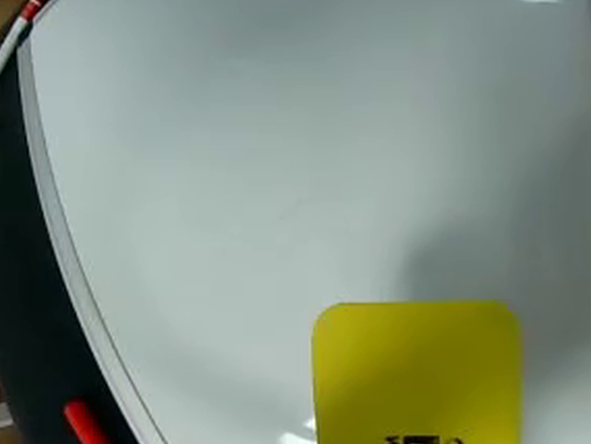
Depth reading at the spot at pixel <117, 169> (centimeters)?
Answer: 24.0 centimetres.
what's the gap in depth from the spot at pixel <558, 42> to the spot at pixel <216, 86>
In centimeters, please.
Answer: 5.4 centimetres.
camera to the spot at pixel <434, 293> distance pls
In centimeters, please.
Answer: 17.1 centimetres.
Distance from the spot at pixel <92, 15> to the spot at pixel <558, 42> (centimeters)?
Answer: 31.5 centimetres.
